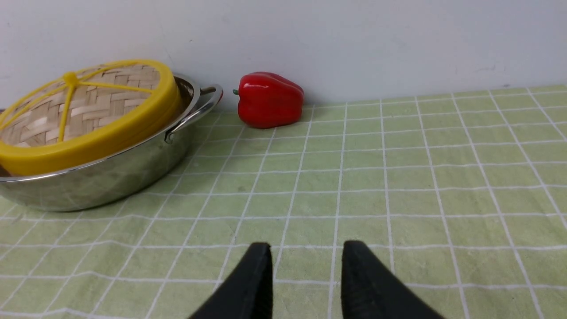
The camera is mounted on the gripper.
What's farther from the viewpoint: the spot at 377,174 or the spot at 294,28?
The spot at 294,28.

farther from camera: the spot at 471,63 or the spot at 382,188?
The spot at 471,63.

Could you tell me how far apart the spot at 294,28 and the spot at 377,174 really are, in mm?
Approx. 227 mm.

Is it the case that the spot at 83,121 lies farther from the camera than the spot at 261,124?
No.

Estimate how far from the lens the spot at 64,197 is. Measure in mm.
Approx. 398 mm.

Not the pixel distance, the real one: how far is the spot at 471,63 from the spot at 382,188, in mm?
Approx. 241 mm.

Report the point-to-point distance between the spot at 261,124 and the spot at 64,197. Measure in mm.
Approx. 240 mm.

